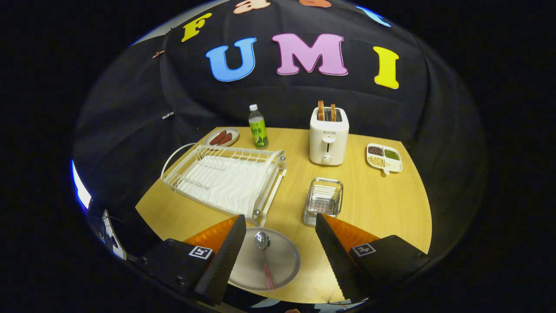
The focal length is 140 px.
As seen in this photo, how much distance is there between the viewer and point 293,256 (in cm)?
22.9

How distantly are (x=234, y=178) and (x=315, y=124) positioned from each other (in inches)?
12.74

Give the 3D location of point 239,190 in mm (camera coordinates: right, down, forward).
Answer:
(-131, 98, 414)

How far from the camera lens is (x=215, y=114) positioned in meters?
0.828

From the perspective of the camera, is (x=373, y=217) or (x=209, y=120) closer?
(x=373, y=217)

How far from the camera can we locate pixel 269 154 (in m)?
0.434

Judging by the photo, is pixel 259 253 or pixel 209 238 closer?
pixel 209 238

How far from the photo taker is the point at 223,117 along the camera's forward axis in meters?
0.822

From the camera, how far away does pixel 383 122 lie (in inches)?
23.52

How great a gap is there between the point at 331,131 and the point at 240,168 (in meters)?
0.333

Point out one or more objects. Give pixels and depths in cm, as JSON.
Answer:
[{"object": "divided white dish", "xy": [384, 157], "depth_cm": 41.2}, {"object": "green bottle", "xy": [258, 127], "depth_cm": 51.6}, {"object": "small metal basket", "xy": [323, 200], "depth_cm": 33.5}, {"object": "white toaster", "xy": [329, 137], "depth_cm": 38.7}, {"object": "grey plate", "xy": [278, 264], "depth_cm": 21.9}, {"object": "white dish rack", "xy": [226, 178], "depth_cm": 46.2}]

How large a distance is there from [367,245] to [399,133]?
872mm

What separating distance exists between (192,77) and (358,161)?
1.060m

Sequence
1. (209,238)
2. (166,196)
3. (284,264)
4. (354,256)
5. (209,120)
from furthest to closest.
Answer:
(209,120) → (166,196) → (284,264) → (209,238) → (354,256)

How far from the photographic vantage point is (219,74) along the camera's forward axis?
0.594 meters

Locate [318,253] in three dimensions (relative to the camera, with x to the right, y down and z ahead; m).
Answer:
(0.077, 0.221, 0.233)

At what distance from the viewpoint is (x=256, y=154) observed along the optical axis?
0.535m

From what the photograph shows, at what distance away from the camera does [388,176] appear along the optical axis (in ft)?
1.218
